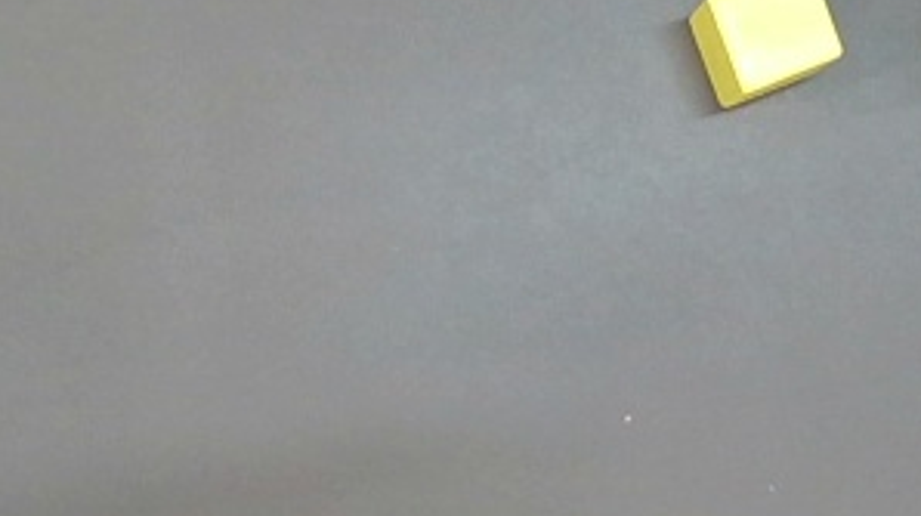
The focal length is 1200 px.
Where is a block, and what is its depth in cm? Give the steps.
Pixel: (764, 29)
Endpoints: (698, 59), (830, 6)
Span in pixels = sqrt((830 - 698)^2 + (59 - 6)^2) = 142 px
Real span ≈ 6.4 cm
Distance from the camera = focal length * real span / span in pixels = 1200 * 6.4 / 142 = 54.1 cm
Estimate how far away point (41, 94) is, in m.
0.604
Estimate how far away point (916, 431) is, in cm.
61.0
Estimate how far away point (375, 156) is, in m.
0.603
